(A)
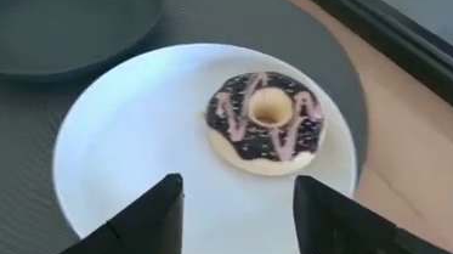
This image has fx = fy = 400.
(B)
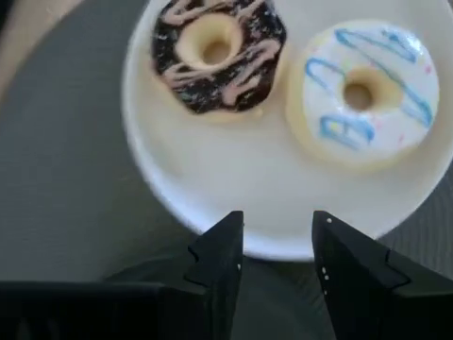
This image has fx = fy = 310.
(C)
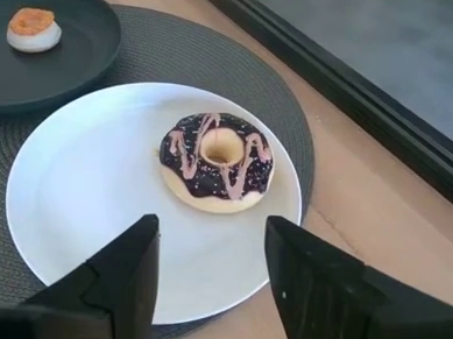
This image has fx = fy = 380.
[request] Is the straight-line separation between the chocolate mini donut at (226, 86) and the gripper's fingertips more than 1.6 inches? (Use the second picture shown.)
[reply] yes
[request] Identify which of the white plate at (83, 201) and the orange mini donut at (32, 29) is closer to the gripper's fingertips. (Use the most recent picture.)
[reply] the white plate
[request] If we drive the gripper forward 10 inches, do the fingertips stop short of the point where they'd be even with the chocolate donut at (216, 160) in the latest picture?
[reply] no
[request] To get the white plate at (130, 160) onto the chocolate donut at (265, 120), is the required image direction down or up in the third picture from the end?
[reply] up
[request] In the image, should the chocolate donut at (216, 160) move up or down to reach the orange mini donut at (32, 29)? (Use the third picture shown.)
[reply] up
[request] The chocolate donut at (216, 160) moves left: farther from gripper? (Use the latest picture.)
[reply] no
